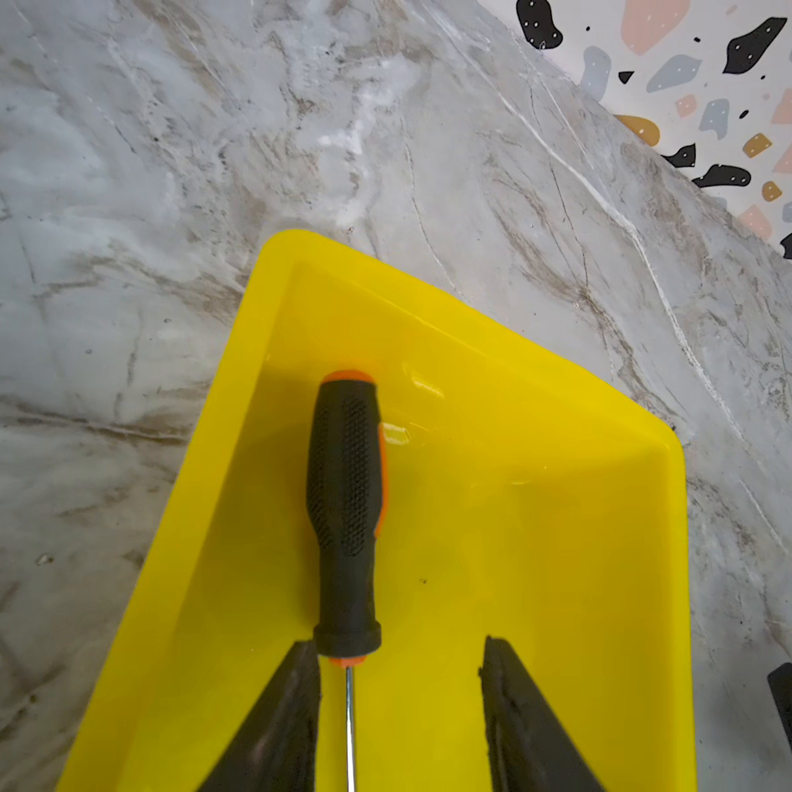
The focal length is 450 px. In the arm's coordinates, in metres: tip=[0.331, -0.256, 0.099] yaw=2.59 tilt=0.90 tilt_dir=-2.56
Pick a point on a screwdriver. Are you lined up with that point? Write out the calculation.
Screwdriver: pixel (348, 449)
Going straight down, the gripper lands at: (292, 630)
Offset right in the picture ≈ 0.005 m
Offset up in the picture ≈ 0.056 m
Picture right, in the arm's axes = (cos(yaw), sin(yaw)) = (cos(2.59), sin(2.59)) = (-0.852, 0.524)
Picture up, in the arm's axes = (-sin(yaw), cos(yaw)) = (-0.524, -0.852)
Move = offset right × picture right + offset up × picture up = 0.005 × (-0.852, 0.524) + 0.056 × (-0.524, -0.852) = (-0.034, -0.045) m
Goal = tip + move = (0.331, -0.256) + (-0.034, -0.045) = (0.297, -0.301) m
Length of the move = √((-0.034)² + (-0.045)²) = 0.056 m
Lined up (within 0.02 m)? 0.056 ≥ 0.02, so no
